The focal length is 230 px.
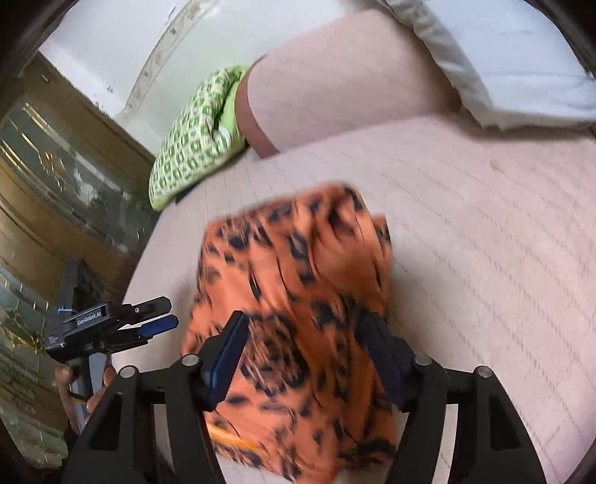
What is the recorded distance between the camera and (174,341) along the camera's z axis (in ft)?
1.126

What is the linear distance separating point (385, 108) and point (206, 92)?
1.697 feet

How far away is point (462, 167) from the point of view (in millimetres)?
220

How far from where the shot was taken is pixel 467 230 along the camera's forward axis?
7.31 inches

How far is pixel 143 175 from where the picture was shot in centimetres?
106.6

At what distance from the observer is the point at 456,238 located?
19.1 cm

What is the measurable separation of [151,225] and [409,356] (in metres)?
1.510

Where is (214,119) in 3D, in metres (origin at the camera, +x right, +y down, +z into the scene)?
(-0.247, -0.382, 0.532)

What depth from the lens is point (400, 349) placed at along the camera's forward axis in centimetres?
7.7

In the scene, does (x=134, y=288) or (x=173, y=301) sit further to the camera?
(x=134, y=288)

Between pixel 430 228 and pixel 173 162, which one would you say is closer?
pixel 430 228

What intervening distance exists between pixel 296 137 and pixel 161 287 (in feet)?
1.544

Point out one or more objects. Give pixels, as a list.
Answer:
- orange black-spotted cloth garment (294, 298)

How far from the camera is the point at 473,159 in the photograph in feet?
0.703

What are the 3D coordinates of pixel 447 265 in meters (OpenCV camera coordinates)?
(0.138, 0.010, 0.185)

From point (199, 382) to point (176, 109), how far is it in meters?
1.197

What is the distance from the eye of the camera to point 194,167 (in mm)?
581

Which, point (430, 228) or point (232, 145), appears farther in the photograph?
point (232, 145)
